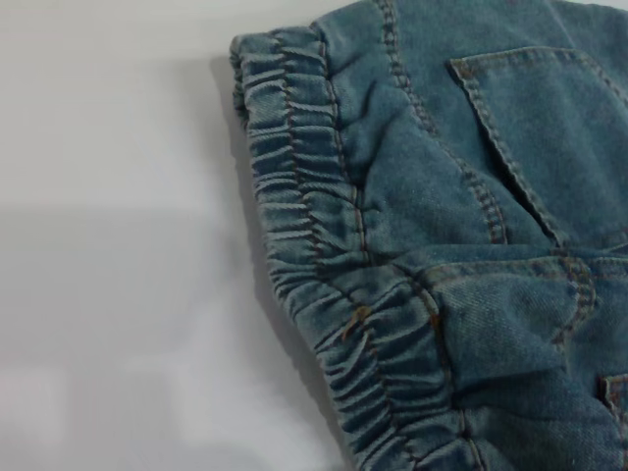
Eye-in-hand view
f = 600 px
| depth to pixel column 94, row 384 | 8.2 inches |
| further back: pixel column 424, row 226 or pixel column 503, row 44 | pixel column 503, row 44 |
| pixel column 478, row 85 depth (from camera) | 11.9 inches |
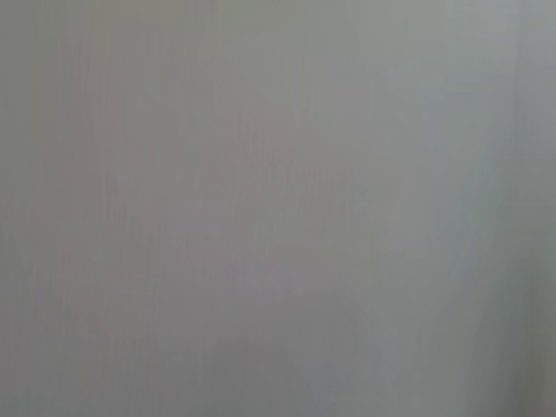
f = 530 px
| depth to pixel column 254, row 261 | 14.9 inches |
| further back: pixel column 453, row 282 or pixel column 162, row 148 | pixel column 453, row 282 |
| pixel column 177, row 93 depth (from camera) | 12.7 inches |
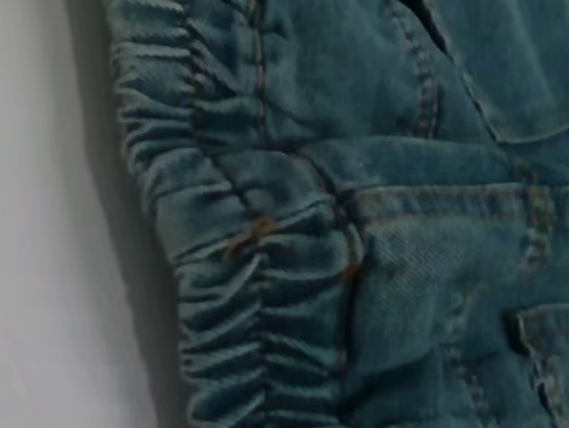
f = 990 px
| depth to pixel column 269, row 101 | 9.4 inches |
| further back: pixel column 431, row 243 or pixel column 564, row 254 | pixel column 564, row 254 |
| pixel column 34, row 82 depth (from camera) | 8.3 inches |
